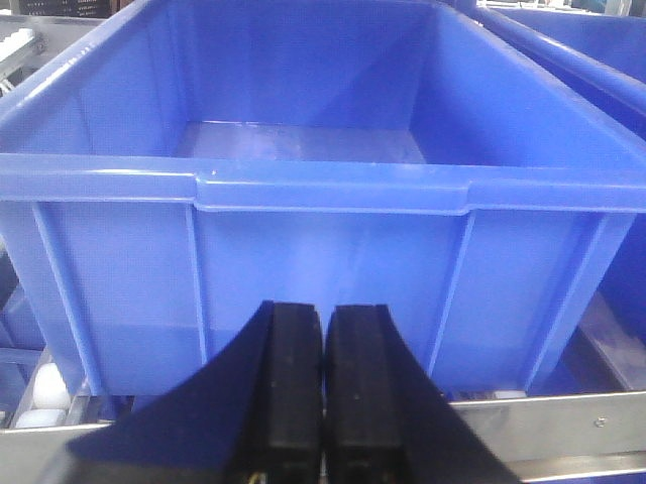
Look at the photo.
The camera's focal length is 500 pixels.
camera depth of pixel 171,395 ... 81 mm
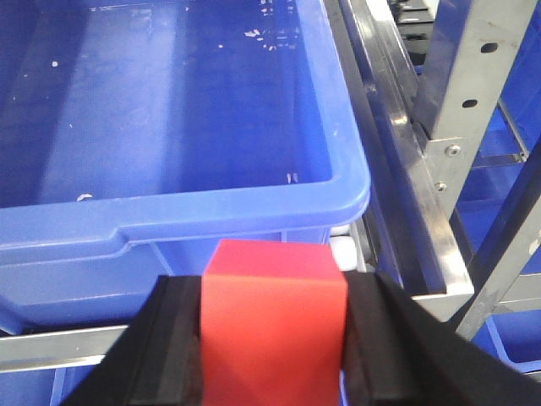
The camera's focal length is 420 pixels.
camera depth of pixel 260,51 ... 521 mm
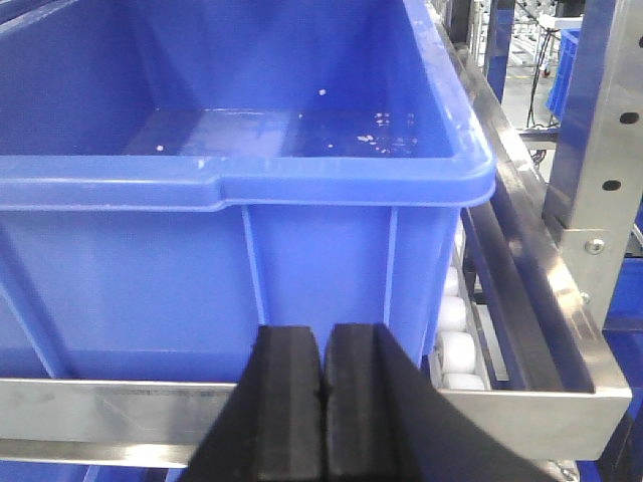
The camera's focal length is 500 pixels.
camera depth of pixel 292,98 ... 672 mm
